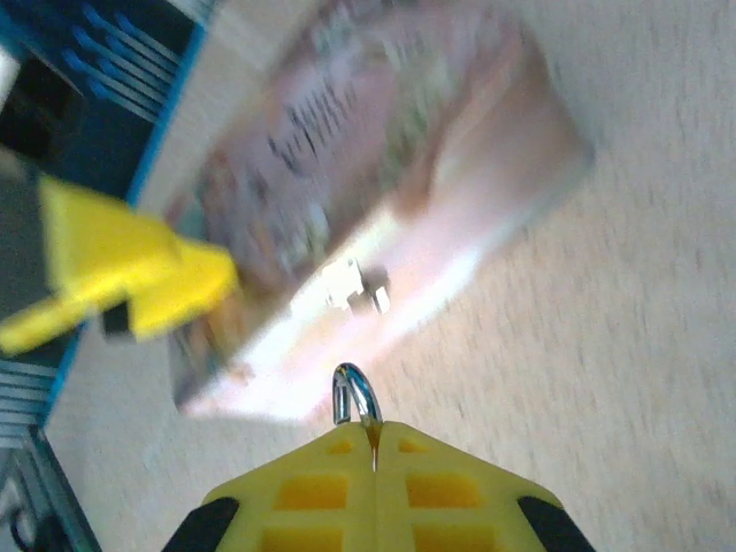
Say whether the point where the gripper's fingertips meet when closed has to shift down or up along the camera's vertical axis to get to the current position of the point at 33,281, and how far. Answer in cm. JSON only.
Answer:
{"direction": "up", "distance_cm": 3.4}

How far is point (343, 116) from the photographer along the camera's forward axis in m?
0.221

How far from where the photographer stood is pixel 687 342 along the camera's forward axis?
0.571 feet

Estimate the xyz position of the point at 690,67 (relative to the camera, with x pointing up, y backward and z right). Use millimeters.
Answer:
(98, -205, 147)

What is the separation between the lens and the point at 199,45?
709 mm

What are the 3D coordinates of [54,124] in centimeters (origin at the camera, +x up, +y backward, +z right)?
(7.3, -20.9, -14.8)

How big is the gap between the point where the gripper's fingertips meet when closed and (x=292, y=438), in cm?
22.4

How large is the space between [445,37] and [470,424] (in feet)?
0.585

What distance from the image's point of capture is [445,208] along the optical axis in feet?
0.645

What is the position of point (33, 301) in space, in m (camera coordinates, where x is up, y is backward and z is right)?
(-0.006, -0.133, -0.100)

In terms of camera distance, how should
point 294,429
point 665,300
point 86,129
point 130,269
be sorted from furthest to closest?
1. point 86,129
2. point 294,429
3. point 665,300
4. point 130,269

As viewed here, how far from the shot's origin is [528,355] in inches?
8.40

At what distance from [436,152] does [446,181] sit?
0.015 metres

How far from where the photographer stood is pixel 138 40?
0.713 metres

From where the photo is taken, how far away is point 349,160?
0.208 m

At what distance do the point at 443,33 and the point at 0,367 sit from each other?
29.91 inches

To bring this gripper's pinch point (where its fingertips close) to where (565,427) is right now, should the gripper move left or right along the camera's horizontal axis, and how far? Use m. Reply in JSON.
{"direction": "right", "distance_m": 0.083}

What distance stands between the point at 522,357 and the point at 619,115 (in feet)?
0.420

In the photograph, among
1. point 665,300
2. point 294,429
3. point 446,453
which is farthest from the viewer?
point 294,429

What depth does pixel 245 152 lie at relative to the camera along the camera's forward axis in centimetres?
27.9

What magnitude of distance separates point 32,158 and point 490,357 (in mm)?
235

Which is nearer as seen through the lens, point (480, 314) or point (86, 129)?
point (480, 314)

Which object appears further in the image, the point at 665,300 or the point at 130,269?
the point at 665,300

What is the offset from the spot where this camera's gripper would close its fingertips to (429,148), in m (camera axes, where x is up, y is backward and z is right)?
(0.086, -0.084, 0.022)

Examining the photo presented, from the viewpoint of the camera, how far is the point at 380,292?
22.2cm

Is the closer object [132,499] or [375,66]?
[375,66]

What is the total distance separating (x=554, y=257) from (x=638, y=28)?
0.126 m
